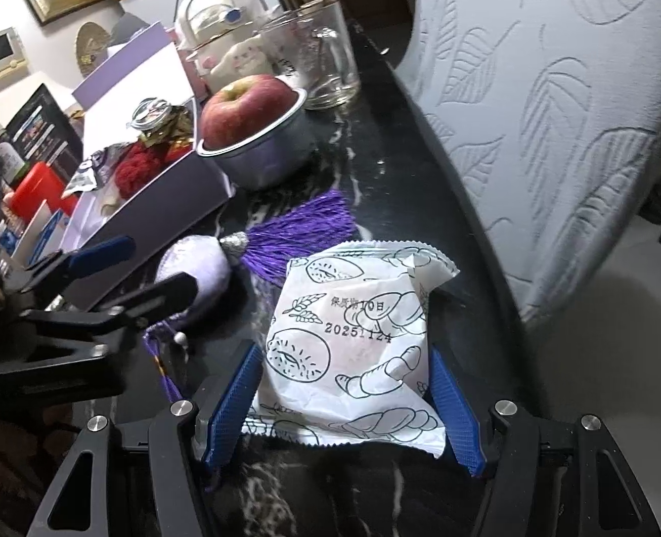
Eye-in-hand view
Q: Not the pixel distance, the real one: how far is point (123,412) from point (184,62)?
A: 52.7 centimetres
Q: Compute the norm of the vector from point (606,349) to point (144,441).
A: 101.7 centimetres
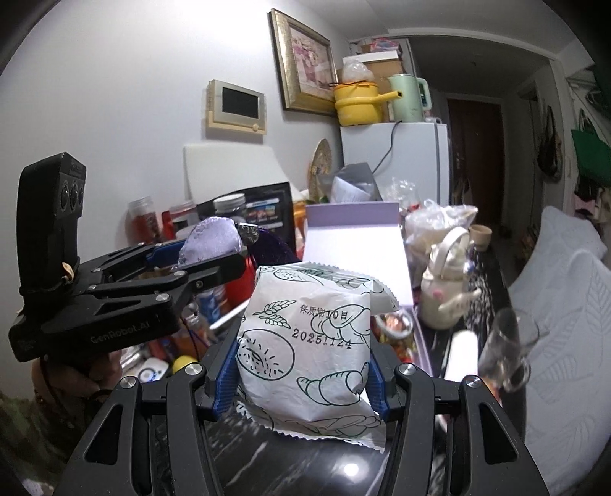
Q: Not the pixel distance, the real one: how far is point (361,384) from point (125,310)?
A: 10.5 centimetres
Q: Compute the norm of the vector from point (360,100) to point (482,367).
A: 104.5 centimetres
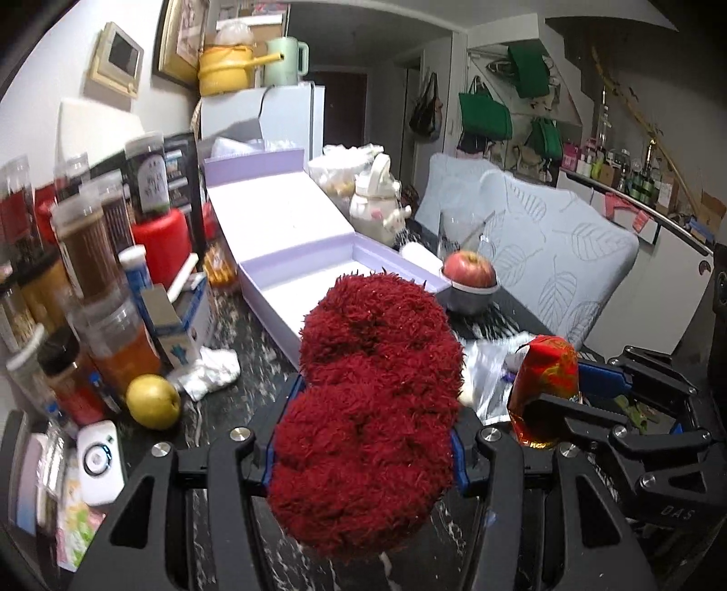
Q: Not the pixel distance, the real one: how far is point (340,217) from point (284,355)?
A: 29.8 centimetres
Q: Compute the norm of the vector from point (206,295) to point (566,366).
A: 37.5 centimetres
